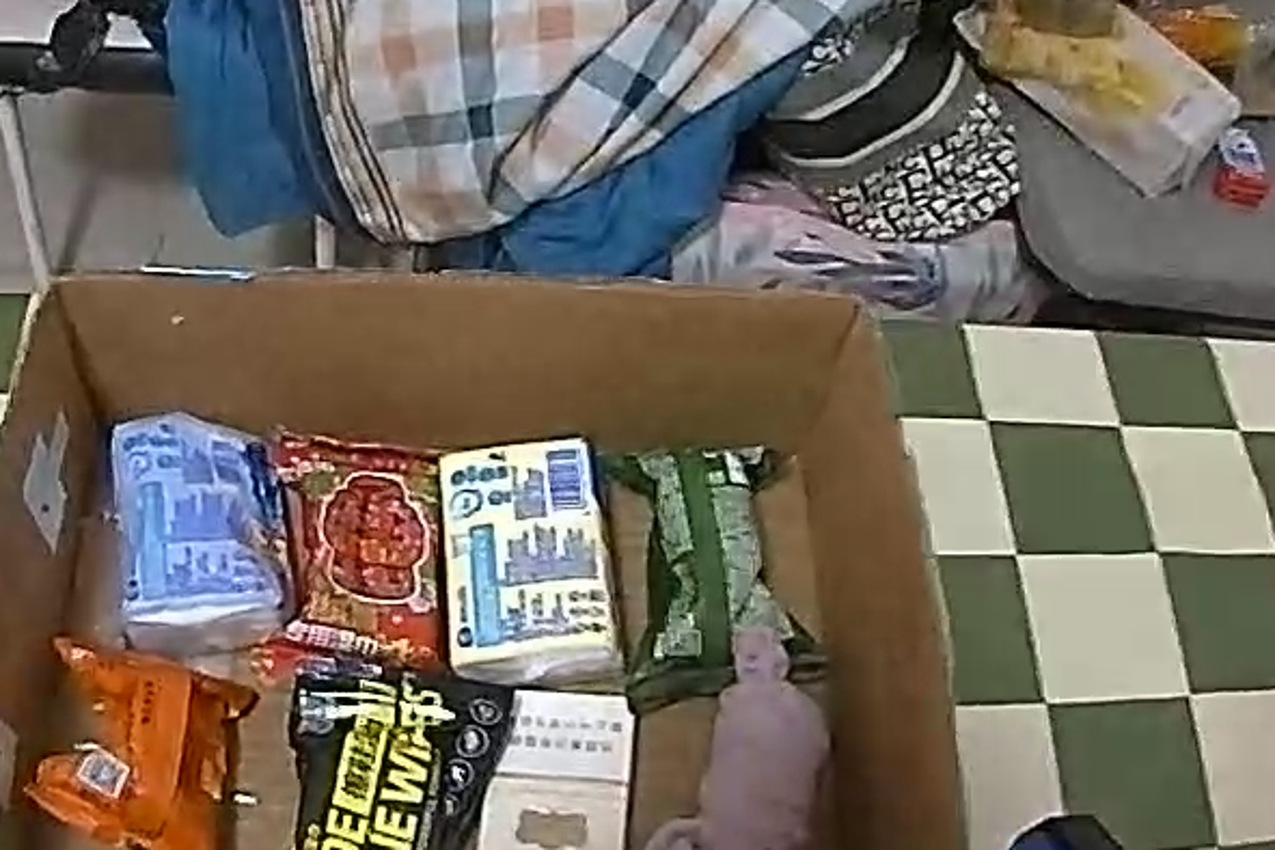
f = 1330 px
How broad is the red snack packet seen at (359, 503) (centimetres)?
5.8

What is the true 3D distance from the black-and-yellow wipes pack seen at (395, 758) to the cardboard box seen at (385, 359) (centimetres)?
16.0

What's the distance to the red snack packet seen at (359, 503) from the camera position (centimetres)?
52.8

